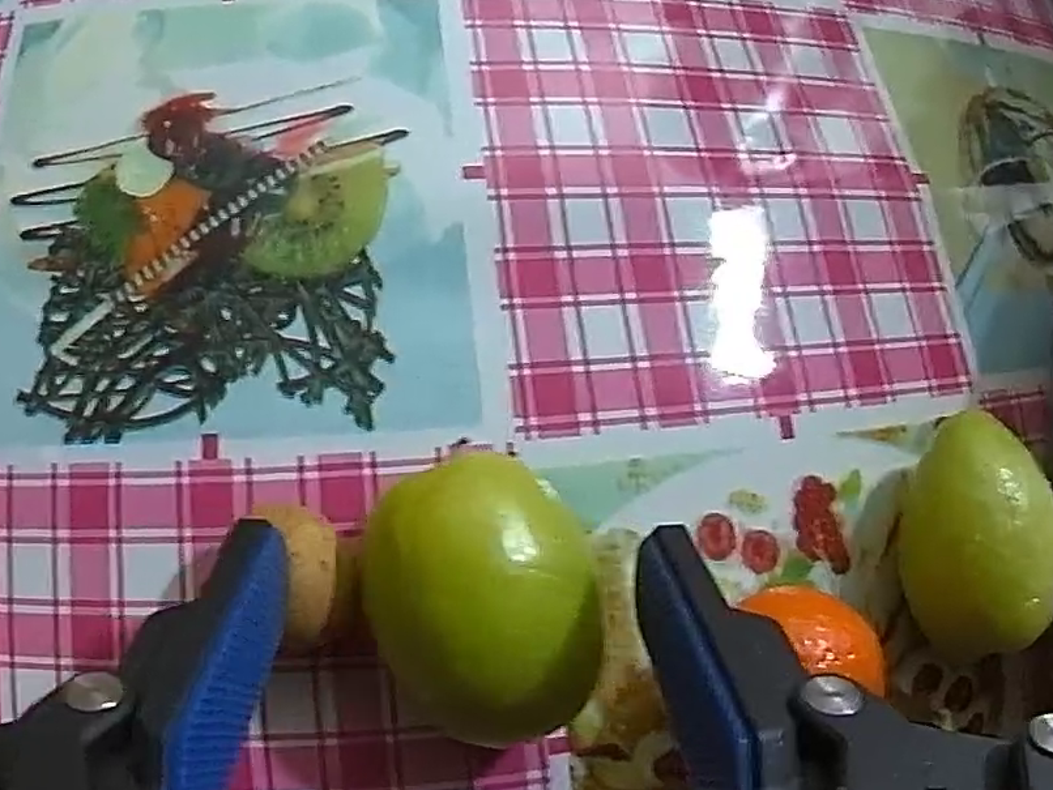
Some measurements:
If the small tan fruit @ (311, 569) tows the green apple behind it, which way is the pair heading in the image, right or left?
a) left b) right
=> a
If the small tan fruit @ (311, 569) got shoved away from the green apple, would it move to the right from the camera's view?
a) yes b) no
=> b
